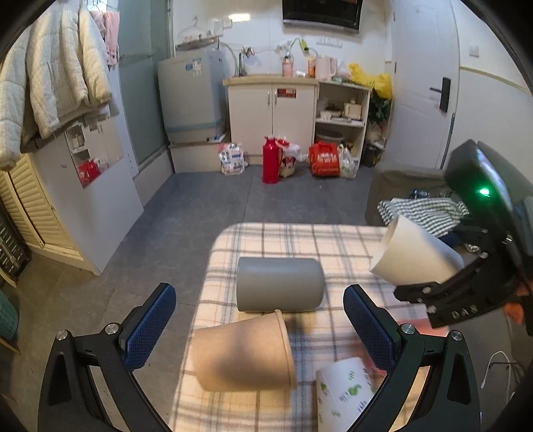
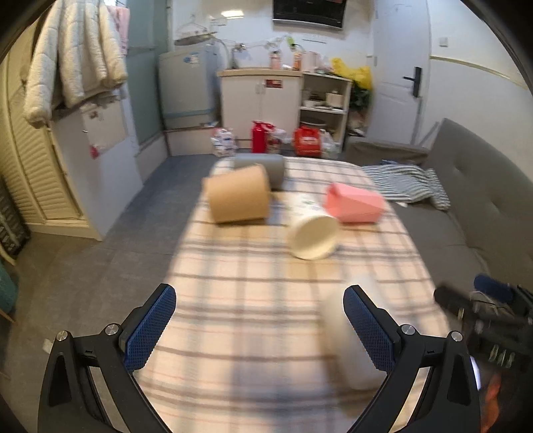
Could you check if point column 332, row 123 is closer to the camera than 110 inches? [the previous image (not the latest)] yes
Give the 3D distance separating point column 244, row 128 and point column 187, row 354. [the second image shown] Around 77 inches, point to point.
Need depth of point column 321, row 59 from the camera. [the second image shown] Around 55 inches.
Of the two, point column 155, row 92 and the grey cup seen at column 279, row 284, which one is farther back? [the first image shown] Farther: point column 155, row 92
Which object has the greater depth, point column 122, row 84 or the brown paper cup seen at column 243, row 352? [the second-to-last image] Point column 122, row 84 is the more distant one.
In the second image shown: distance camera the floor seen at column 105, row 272 33 inches, roughly.
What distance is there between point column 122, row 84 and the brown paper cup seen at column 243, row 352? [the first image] About 62 inches.
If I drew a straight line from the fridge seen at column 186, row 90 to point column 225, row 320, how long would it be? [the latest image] Roughly 76 inches in a straight line.
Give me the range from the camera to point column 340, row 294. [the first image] The camera is 11 inches from point column 340, row 294.
